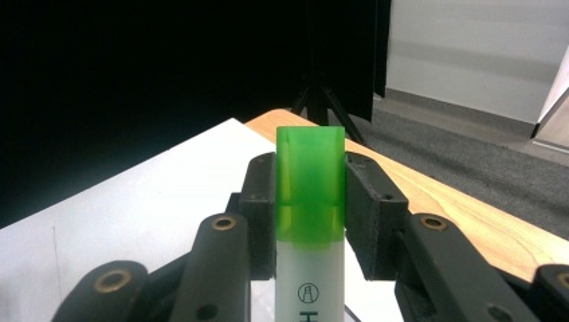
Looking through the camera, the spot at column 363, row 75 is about 139.2 cm away.
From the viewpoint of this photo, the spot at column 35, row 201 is 77.9 cm away.
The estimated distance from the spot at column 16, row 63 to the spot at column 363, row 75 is 124.1 cm.
